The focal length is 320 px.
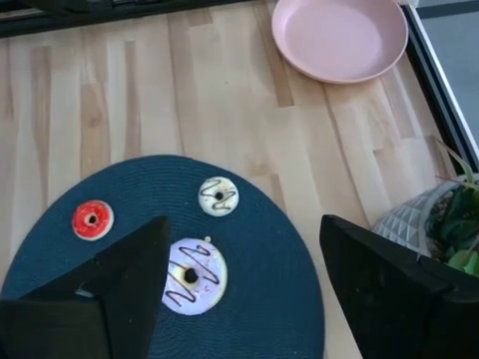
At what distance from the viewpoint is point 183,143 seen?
441 millimetres

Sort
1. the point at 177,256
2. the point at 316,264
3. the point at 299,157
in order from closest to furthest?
the point at 177,256, the point at 316,264, the point at 299,157

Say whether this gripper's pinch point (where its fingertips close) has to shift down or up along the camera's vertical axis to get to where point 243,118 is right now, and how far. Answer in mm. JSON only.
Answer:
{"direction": "up", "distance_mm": 104}

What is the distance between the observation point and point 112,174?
1.377 ft

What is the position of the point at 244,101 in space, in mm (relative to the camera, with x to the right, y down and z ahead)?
(7, -112, 465)

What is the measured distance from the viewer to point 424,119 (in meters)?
0.460

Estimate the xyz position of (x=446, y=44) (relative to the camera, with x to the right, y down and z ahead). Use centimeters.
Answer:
(96.7, -63.3, 155.9)

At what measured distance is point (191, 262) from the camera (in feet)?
1.194

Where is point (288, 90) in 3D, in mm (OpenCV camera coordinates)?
(70, -129, 471)

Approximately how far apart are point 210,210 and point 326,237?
29.7 cm

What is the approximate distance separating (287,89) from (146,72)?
0.210m

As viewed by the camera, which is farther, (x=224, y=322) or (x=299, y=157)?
(x=299, y=157)

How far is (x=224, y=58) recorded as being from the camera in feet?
1.601

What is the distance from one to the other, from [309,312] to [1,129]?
1.578 ft

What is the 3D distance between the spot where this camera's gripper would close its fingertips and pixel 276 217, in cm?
30.0

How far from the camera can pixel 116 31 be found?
50.2 cm

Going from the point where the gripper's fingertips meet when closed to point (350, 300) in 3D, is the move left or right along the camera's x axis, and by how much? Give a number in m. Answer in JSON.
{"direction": "right", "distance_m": 0.026}

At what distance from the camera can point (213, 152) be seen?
43.8cm

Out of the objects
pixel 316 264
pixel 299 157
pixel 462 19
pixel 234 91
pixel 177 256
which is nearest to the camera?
pixel 177 256

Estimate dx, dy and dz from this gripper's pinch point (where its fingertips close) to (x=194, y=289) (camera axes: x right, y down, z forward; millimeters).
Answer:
(-53, 102, 245)

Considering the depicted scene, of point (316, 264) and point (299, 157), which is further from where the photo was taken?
point (299, 157)

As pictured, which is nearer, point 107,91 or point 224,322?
point 224,322

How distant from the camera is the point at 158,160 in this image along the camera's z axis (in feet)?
1.401

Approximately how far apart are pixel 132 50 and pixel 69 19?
0.116 m

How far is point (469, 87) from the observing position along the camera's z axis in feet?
4.878

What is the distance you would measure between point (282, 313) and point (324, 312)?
0.050 meters

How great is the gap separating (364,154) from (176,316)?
0.315 meters
